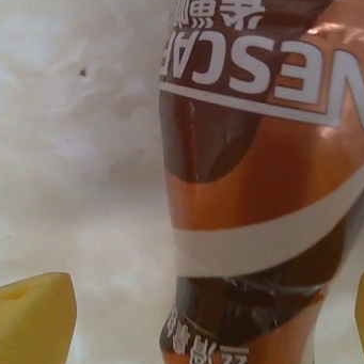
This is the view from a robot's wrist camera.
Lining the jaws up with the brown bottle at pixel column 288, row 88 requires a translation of zero inches to the right and two inches up.
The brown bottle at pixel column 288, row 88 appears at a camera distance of three inches.
